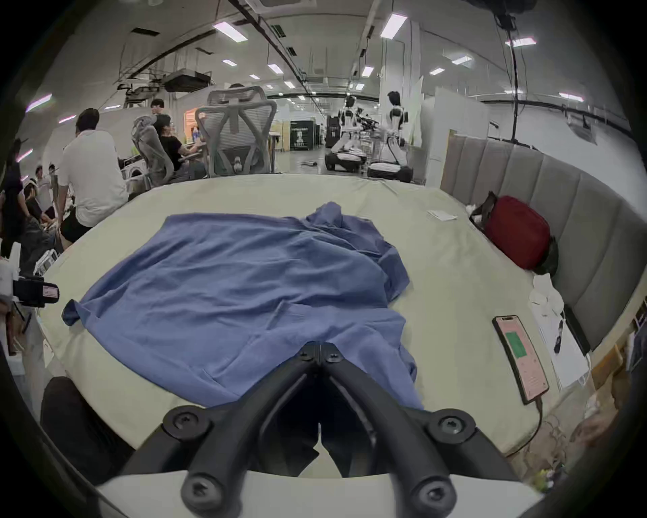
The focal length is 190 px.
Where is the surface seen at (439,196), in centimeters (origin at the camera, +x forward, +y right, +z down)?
(79.7, 56.8, -30.6)

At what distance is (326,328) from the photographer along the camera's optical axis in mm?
215

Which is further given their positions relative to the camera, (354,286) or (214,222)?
(214,222)

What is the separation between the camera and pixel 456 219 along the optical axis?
1.853 feet

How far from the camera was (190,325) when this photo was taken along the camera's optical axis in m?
0.21

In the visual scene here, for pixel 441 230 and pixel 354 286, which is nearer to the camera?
pixel 354 286

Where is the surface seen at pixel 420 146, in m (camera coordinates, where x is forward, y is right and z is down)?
(2.689, 1.683, -1.953)

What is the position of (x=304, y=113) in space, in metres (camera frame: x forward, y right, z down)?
(5.627, -0.699, -5.259)

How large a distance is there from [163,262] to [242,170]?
1.05m

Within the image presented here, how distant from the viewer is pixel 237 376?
0.530 ft

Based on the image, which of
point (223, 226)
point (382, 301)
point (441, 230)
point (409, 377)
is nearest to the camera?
point (409, 377)

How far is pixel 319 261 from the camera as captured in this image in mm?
307

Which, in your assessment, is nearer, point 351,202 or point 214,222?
point 214,222

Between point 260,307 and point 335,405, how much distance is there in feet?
0.64

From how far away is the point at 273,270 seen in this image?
0.30 metres

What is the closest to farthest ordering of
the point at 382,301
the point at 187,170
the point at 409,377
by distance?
1. the point at 409,377
2. the point at 382,301
3. the point at 187,170

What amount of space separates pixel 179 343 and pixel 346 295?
0.23 m

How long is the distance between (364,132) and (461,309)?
3.69m

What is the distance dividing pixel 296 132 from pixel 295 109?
1099mm

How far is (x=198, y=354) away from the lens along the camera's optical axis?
179 mm

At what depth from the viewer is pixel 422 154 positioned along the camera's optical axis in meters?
2.66

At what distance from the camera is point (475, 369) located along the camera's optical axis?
17.0 cm

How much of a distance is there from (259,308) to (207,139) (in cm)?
126.6
